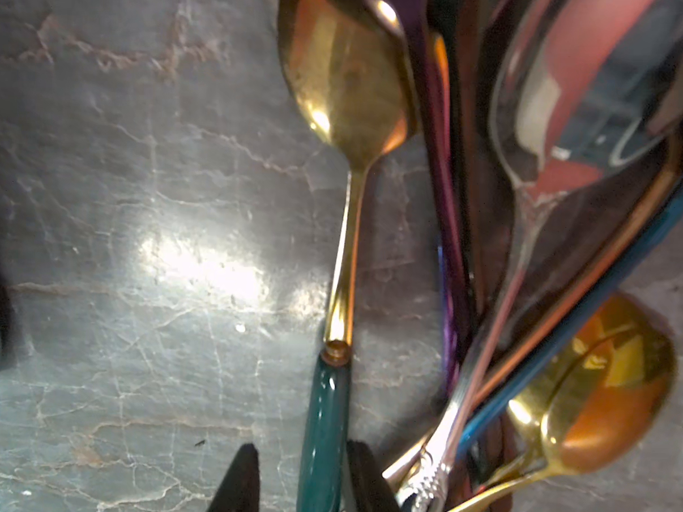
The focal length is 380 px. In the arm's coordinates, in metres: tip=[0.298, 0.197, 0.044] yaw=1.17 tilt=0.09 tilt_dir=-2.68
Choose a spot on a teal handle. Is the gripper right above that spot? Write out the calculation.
Teal handle: pixel (324, 445)
Going straight down, the gripper lands at: (309, 387)
Offset right in the image ≈ 0.005 m
Offset up in the image ≈ -0.020 m
Image right, in the arm's axes = (cos(yaw), sin(yaw)) = (cos(1.17), sin(1.17)) = (0.390, 0.921)
Image up, in the arm's axes = (-sin(yaw), cos(yaw)) = (-0.921, 0.390)
Move = offset right × image right + offset up × image up = 0.005 × (0.390, 0.921) + (-0.020) × (-0.921, 0.390) = (0.020, -0.003) m
Goal = tip + move = (0.298, 0.197) + (0.020, -0.003) = (0.318, 0.194) m
Length of the move = √(0.020² + (-0.003)²) = 0.02022 m
Lined up (within 0.02 m)? 0.02022 ≥ 0.02, so no
